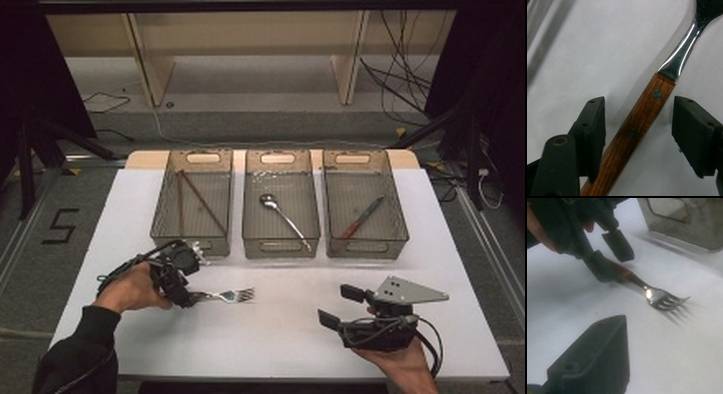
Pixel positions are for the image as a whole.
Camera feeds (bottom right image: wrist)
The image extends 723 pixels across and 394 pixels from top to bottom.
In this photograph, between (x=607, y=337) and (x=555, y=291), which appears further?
(x=555, y=291)

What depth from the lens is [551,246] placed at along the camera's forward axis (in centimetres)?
33.4

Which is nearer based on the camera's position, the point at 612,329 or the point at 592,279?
the point at 612,329

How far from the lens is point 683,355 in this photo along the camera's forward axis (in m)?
0.23

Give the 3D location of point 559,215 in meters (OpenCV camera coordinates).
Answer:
(-0.059, -0.075, 0.302)

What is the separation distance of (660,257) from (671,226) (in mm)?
48

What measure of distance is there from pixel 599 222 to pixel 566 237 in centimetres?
6.2

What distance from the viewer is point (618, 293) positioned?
34.6 centimetres

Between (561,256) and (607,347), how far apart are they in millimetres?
417

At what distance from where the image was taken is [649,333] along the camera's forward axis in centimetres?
27.3

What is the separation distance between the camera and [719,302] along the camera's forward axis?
0.879 ft

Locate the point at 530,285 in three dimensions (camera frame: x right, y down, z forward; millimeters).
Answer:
(-126, -13, 442)

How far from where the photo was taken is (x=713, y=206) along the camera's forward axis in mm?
306

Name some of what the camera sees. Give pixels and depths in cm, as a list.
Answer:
- fork (662,297): 30.6 cm

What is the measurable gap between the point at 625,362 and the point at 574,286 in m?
0.31

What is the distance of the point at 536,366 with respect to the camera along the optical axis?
29.9cm

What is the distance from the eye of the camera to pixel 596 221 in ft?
1.18
